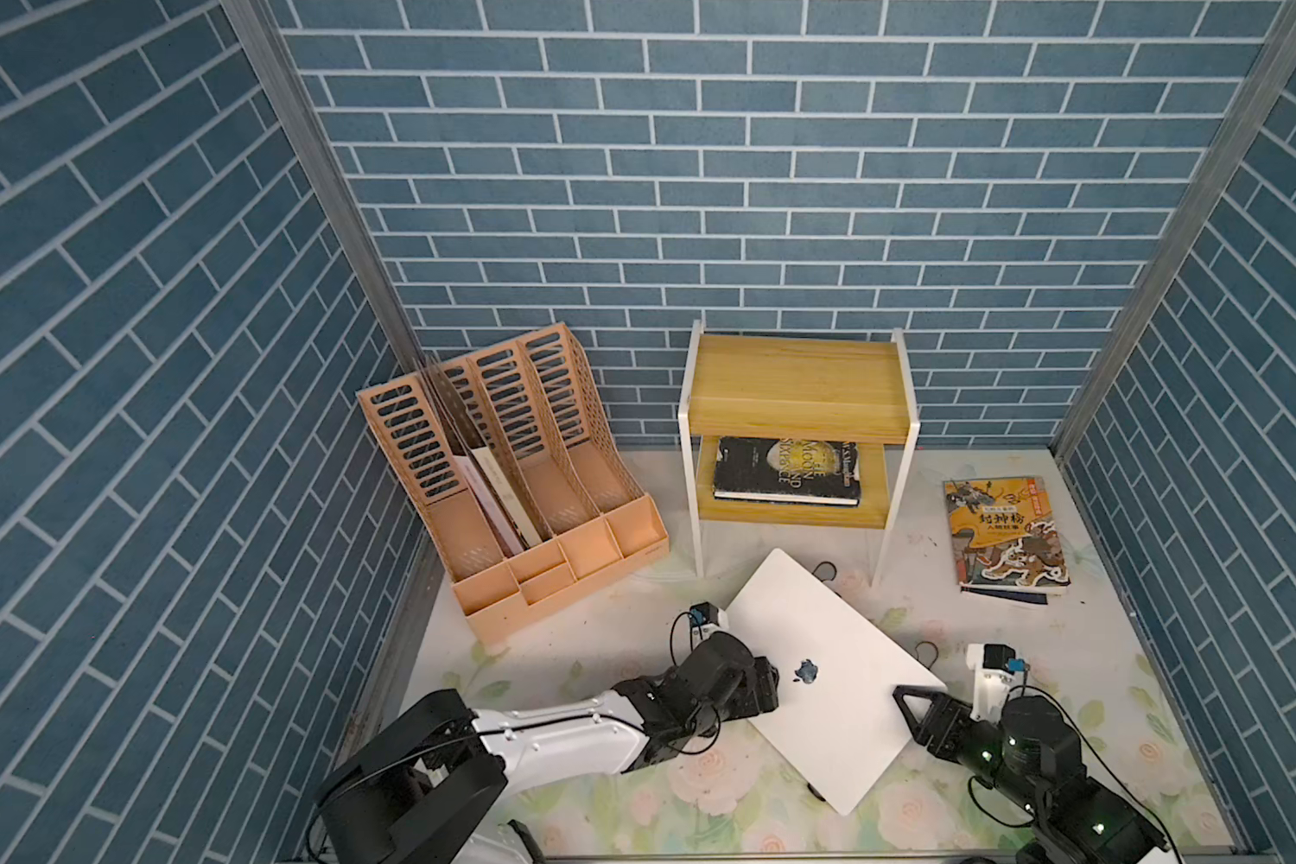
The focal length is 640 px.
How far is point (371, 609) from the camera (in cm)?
98.9
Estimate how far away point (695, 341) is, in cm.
87.0
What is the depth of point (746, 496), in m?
0.94
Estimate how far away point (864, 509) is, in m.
0.92
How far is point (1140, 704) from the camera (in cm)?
92.4
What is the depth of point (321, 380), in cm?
86.5
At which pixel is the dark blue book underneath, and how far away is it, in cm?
(1010, 594), 102.2 cm
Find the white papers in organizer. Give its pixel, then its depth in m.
(512, 526), 0.927 m
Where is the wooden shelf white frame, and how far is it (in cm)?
(859, 390), 84.2 cm
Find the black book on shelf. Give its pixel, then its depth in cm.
(746, 469), 96.1 cm
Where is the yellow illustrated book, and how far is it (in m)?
(1004, 532), 1.085 m
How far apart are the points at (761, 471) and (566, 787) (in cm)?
51.1
